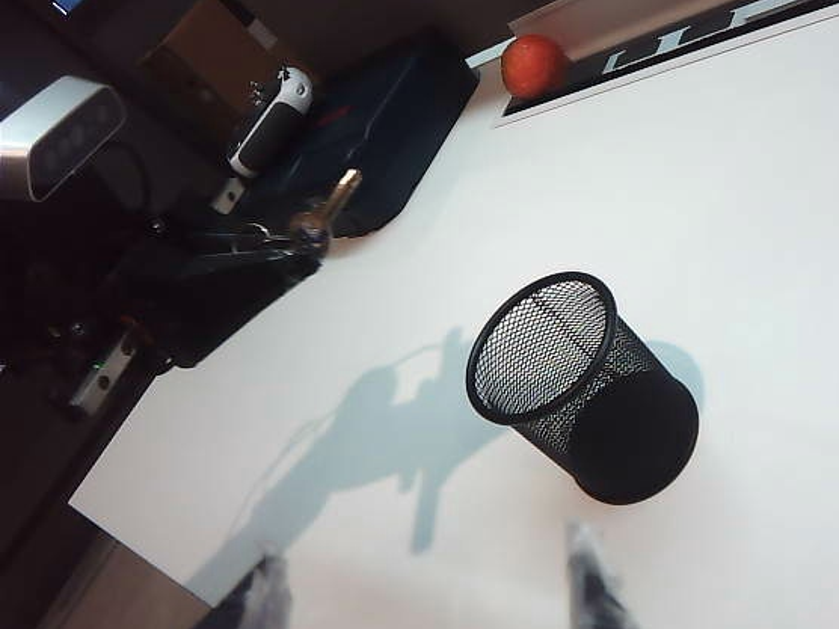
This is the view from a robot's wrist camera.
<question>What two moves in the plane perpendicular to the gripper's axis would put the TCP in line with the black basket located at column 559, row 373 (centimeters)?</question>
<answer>Right: 4.2 cm, then down: 16.1 cm</answer>
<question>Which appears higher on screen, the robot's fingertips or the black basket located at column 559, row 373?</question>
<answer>The black basket located at column 559, row 373</answer>
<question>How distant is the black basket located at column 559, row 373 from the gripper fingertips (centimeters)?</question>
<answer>Approximately 30.1 cm</answer>
